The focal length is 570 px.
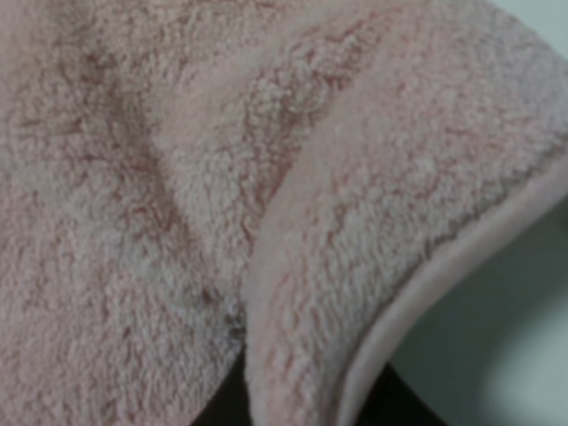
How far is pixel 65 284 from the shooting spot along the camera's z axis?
12.4 cm

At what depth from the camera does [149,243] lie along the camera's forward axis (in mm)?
121

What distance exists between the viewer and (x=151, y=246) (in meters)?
0.120

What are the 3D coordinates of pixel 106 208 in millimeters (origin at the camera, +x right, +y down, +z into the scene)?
(-38, -1, 123)

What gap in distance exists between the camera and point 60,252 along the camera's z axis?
0.411 feet

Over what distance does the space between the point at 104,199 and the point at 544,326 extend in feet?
0.313

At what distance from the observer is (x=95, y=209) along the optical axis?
4.85 inches

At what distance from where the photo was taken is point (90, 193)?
12.3 centimetres

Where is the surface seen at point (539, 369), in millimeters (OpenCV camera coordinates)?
(52, 32, 116)

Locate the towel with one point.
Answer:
[169,174]

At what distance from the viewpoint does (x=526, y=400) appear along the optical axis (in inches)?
4.57

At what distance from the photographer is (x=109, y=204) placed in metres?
0.123
